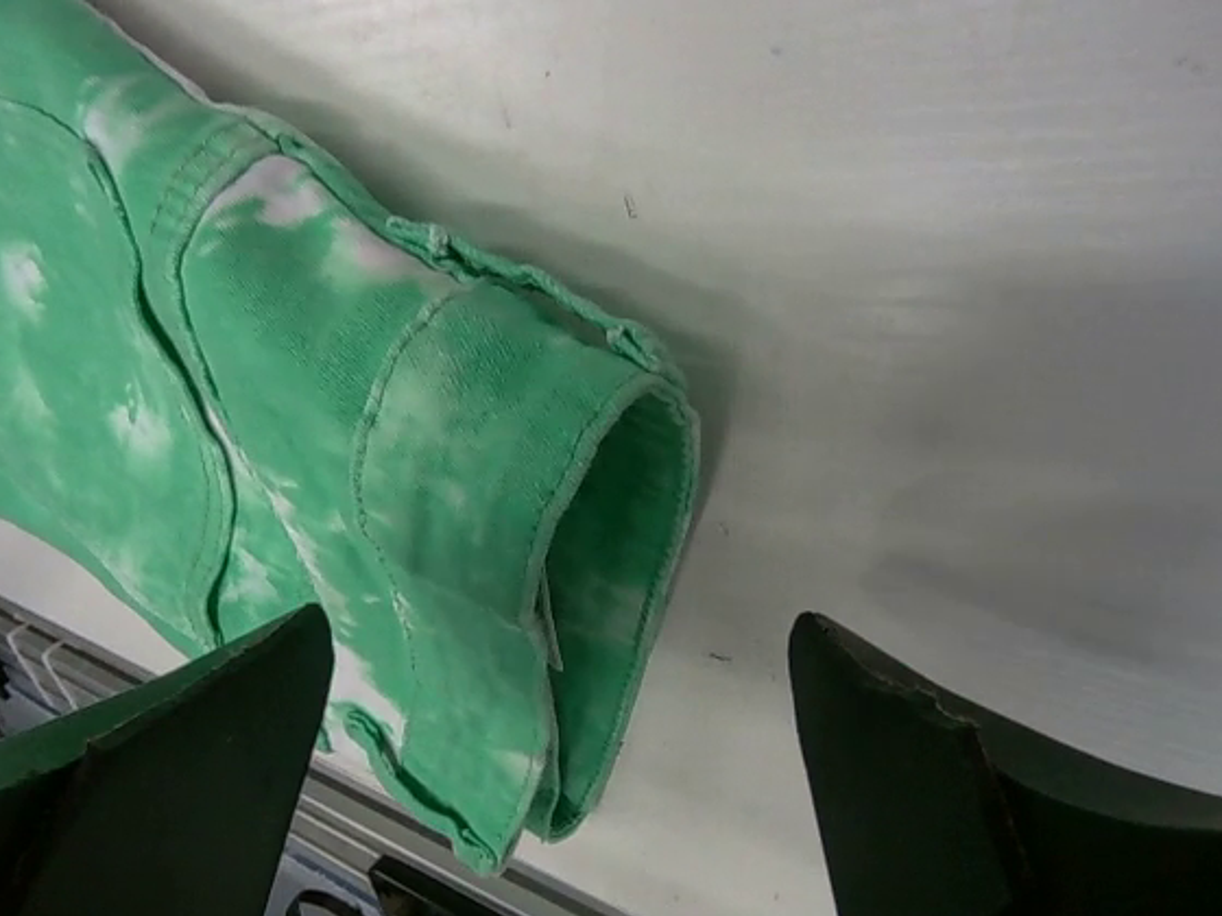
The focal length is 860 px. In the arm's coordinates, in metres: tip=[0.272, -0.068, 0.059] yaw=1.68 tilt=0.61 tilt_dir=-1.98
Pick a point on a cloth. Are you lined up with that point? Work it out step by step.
Cloth: pixel (247, 387)
Where the gripper would land, going straight down: (646, 543)
Error right in the image ≈ -0.073 m
Error up in the image ≈ 0.027 m
Image right, in the arm's axes = (cos(yaw), sin(yaw)) = (cos(1.68), sin(1.68)) = (-0.109, 0.994)
Image up, in the arm's axes = (-sin(yaw), cos(yaw)) = (-0.994, -0.109)
Move = error right · image right + error up · image up = -0.073 · (-0.109, 0.994) + 0.027 · (-0.994, -0.109) = (-0.019, -0.076) m
Goal = tip + move = (0.272, -0.068) + (-0.019, -0.076) = (0.253, -0.144) m
Distance to move = √((-0.019)² + (-0.076)²) = 0.078 m
Lined up (within 0.02 m)? 0.078 ≥ 0.02, so no
